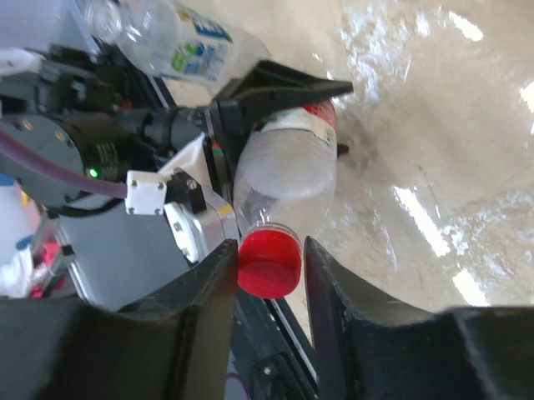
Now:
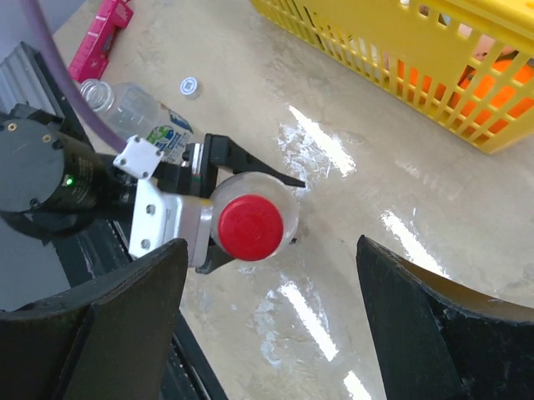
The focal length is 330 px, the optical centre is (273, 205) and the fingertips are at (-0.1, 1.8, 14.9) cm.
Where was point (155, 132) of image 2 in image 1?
[181, 52]
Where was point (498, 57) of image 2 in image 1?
out of view
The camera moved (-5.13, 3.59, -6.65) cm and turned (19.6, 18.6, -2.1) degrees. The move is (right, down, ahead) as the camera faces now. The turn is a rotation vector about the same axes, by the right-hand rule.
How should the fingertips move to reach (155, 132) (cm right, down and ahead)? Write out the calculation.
Same point in image 1: (181, 52)
Lens distortion: small
With the camera's turn undone = (181, 52) rotated by (-19.6, -18.6, 2.1) degrees = (70, 158)
Shift in x = 70 − 155 = -85 px
Pixels from centre = 70 − 273 = -203 px
Depth = (focal length × move right − pixels from centre × move ahead) / shift = (330 × (-5.13) − (-203) × (-6.65)) / (-85) = (-1692.9 − 1349.95) / (-85) = -3042.85 / (-85) = 35.8 cm
Right of the camera = (x − centre x) × depth / focal length = (155 − 273) × 35.8 / 330 = -12.8 cm
Down from the camera = (y − centre y) × depth / focal length = (132 − 205) × 35.8 / 330 = -7.9 cm
From the fingertips = (right, down, depth) − fingertips = (-12.8, -7.9, 35.8) − (-0.1, 1.8, 14.9) = (-12.7, -9.7, 20.9) cm
If I closed now, would that point be between the fingertips? no
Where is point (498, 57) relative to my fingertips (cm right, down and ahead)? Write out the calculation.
Same point in image 1: out of view, so can't triangulate
Depth ≈ 21.7 cm
Right of the camera ≈ 15.1 cm
Down from the camera ≈ -9.9 cm
From the fingertips = (right, down, depth) − fingertips = (15.1, -9.9, 21.7) − (-0.1, 1.8, 14.9) = (15.2, -11.7, 6.8) cm
If I closed now, would that point be between the fingertips? no
